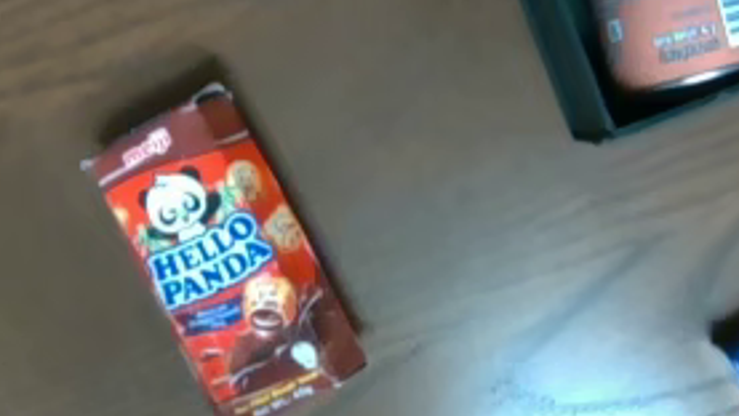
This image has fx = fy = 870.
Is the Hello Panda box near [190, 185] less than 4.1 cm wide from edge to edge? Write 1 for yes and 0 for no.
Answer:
0
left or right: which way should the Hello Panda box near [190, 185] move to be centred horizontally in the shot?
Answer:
Right.
